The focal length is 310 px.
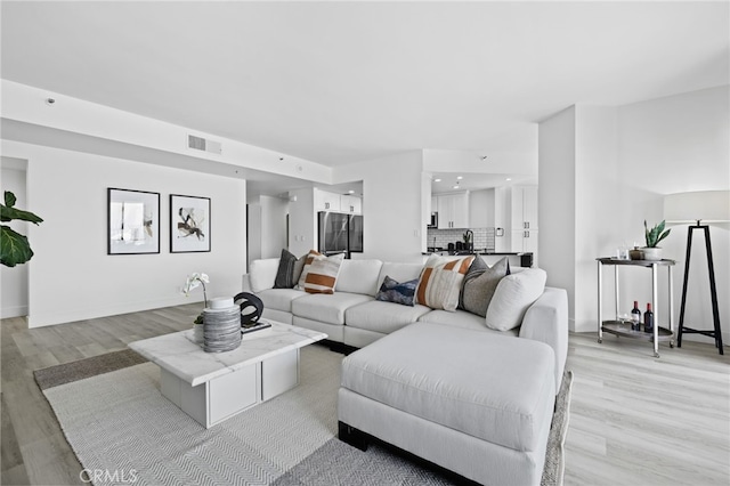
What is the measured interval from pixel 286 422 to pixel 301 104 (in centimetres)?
310

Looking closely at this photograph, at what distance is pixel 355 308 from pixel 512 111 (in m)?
2.97

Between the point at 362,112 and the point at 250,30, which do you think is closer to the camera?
the point at 250,30

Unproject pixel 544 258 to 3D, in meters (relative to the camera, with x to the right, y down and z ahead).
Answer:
(2.21, 0.19, 3.87)

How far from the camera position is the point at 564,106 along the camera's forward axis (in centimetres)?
359

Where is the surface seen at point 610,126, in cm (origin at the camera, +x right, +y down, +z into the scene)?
(278, -132, 355)

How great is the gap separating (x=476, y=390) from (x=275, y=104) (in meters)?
3.40

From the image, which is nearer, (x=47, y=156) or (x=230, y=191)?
(x=47, y=156)

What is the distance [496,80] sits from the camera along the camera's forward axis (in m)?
3.00

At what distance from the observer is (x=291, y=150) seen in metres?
5.26

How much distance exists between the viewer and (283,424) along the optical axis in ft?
5.81

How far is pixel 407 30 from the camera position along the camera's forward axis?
2.27 meters

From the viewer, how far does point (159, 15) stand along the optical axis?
83.0 inches

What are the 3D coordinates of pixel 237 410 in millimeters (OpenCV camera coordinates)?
(-761, 1000, 1880)

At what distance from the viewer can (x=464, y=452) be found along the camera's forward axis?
4.00 ft

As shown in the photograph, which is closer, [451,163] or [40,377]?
[40,377]

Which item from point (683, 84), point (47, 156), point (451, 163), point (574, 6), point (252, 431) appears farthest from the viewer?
point (451, 163)

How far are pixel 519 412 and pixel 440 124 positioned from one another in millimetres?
3797

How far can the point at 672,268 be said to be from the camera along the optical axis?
3.30 meters

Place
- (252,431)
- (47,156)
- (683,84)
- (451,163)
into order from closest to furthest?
(252,431) → (683,84) → (47,156) → (451,163)

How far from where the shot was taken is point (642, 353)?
2.87 metres

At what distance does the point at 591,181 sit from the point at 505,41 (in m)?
2.07

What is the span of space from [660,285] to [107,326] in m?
6.36
